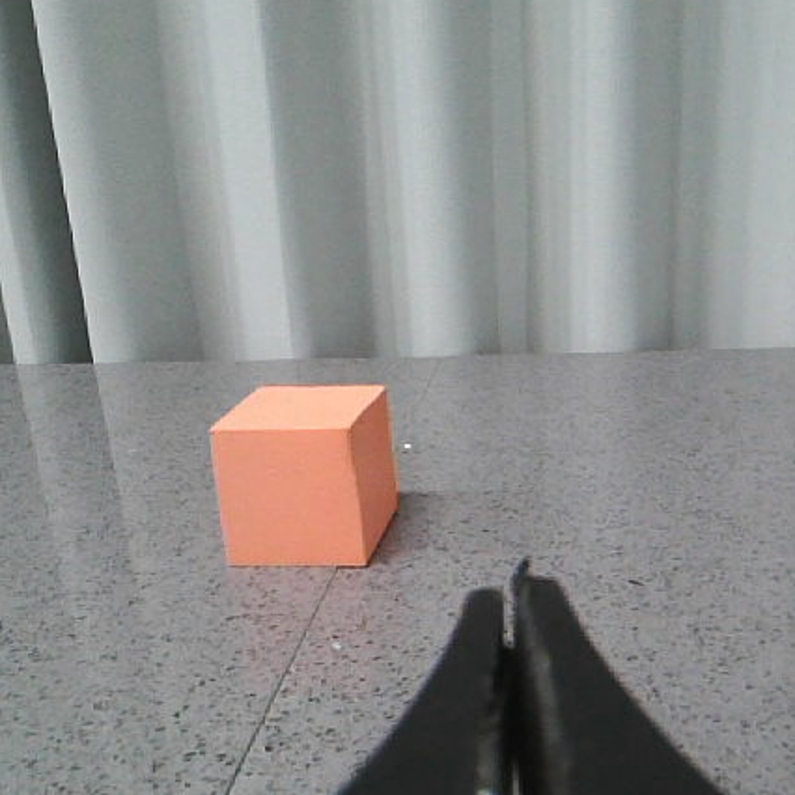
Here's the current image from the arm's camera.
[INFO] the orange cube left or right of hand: Left
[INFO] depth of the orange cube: 0.380 m
